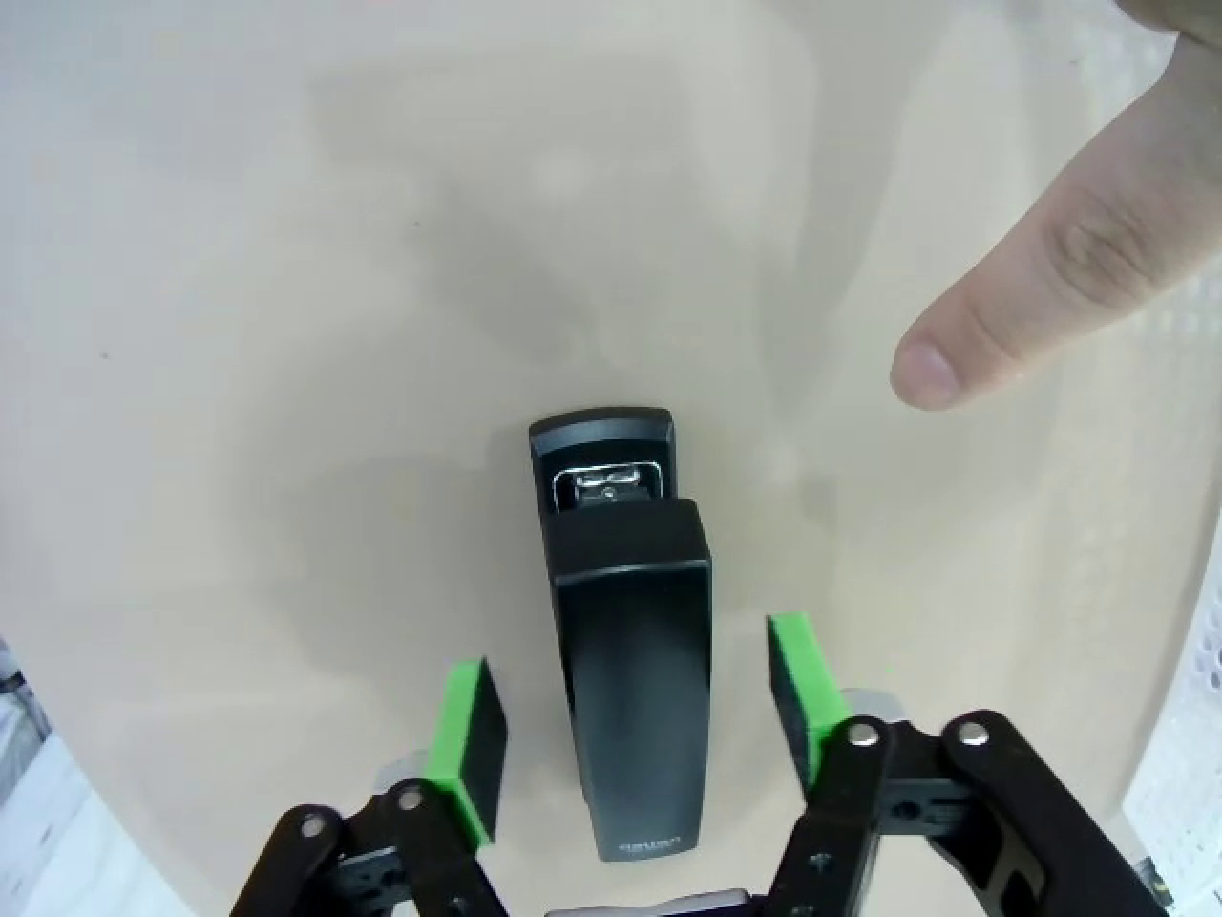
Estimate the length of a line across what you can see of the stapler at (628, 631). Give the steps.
Actual span ~ 2.8 cm
Endpoints: (557, 642), (711, 620)
Span in the image = sqrt((711 - 557)**2 + (642 - 620)**2) = 156 px
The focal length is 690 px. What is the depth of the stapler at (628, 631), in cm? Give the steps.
Distance from the camera = focal length * actual span / span in the image = 690 * 2.8 / 156 = 12.4 cm
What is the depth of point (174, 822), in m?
0.157
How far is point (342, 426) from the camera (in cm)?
13.4
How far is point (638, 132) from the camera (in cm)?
12.8
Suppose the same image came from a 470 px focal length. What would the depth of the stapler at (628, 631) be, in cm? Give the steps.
Distance from the camera = focal length * actual span / span in the image = 470 * 2.8 / 156 = 8.4 cm
